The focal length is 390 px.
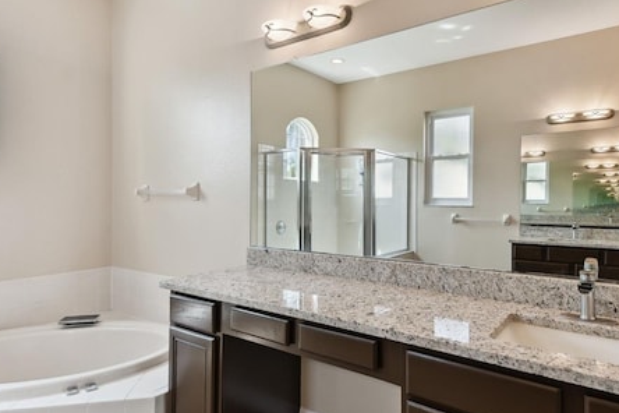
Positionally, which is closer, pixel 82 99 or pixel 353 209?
pixel 353 209

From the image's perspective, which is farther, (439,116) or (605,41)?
(439,116)

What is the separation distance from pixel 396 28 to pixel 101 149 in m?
2.66

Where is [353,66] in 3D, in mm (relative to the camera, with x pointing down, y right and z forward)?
(-720, 231, 2005)

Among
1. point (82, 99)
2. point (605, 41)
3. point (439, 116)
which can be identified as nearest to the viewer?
point (605, 41)

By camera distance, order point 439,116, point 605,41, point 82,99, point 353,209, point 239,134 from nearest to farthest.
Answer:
point 605,41
point 439,116
point 353,209
point 239,134
point 82,99

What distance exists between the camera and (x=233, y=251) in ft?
8.30

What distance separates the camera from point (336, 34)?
204 centimetres

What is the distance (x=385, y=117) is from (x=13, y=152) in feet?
8.68

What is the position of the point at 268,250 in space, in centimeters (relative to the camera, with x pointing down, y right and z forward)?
(26, -23, 233)

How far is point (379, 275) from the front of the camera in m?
1.87

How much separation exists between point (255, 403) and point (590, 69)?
82.1 inches

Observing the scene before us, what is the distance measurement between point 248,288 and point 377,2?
1.49 meters

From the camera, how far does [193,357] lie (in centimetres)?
192

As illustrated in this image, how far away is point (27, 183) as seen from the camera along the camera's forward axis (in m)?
2.99

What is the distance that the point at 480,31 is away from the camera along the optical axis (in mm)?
1621

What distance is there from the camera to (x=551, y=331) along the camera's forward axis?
1.26 m

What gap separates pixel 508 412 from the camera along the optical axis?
1.01 meters

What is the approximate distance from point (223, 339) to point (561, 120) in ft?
5.55

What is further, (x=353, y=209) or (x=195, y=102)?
(x=195, y=102)

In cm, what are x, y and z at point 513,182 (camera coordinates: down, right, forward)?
(-10, 85, 158)

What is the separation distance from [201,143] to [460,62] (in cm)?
174

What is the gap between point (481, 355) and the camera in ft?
3.37
